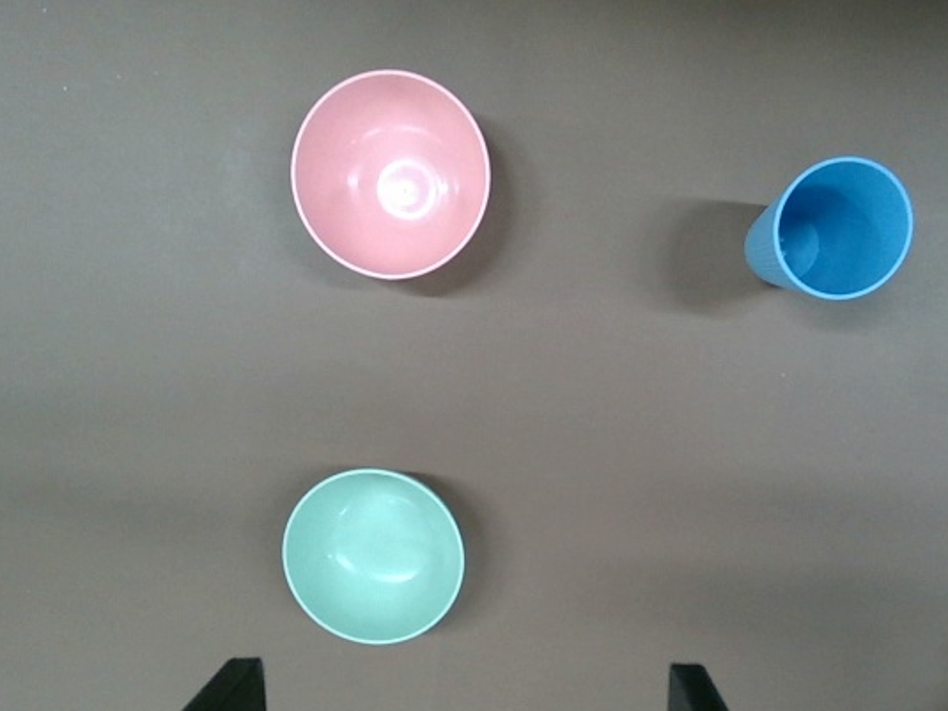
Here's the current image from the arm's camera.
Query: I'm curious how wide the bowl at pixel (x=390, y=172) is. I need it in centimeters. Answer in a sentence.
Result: Measured across, the bowl at pixel (x=390, y=172) comes to 13.6 cm.
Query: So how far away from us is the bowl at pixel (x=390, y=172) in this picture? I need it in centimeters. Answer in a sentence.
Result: The range from the camera to the bowl at pixel (x=390, y=172) is 50.9 cm.
